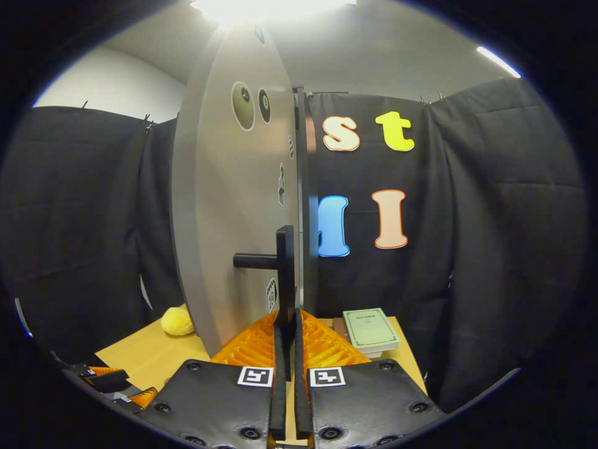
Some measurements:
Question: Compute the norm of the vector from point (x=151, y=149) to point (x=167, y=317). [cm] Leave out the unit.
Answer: 88.1

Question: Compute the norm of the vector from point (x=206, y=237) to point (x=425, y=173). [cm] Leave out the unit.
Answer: 107.2

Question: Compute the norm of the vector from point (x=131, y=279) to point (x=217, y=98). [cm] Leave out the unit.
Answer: 122.2

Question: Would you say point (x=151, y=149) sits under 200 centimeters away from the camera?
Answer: yep

